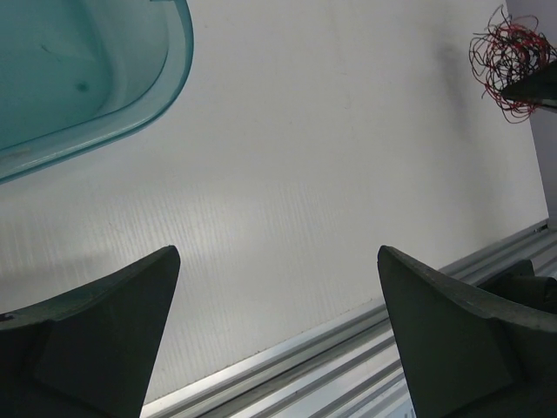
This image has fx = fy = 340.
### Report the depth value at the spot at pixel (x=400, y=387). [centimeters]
~40.1 centimeters

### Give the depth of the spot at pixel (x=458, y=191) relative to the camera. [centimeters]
~49.9 centimeters

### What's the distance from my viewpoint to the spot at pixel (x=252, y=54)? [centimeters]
~34.3 centimeters

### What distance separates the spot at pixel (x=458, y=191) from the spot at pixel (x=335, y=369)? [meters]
~0.322 meters

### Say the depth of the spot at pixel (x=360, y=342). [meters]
~0.377 meters

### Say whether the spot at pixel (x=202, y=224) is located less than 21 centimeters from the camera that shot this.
No

